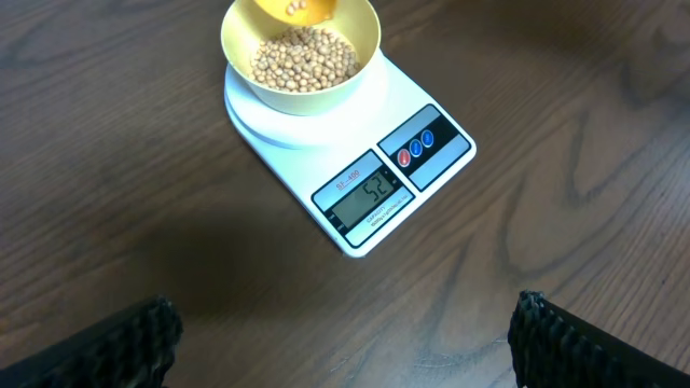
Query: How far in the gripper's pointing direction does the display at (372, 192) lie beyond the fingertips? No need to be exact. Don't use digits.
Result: One hundred eighty-three millimetres
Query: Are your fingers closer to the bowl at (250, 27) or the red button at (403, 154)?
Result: The red button
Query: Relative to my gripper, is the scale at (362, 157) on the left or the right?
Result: Right
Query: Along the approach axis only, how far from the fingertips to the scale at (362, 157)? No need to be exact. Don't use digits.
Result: Two hundred two millimetres
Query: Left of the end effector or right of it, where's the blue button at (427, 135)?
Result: Right
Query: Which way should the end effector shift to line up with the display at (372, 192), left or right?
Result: Right
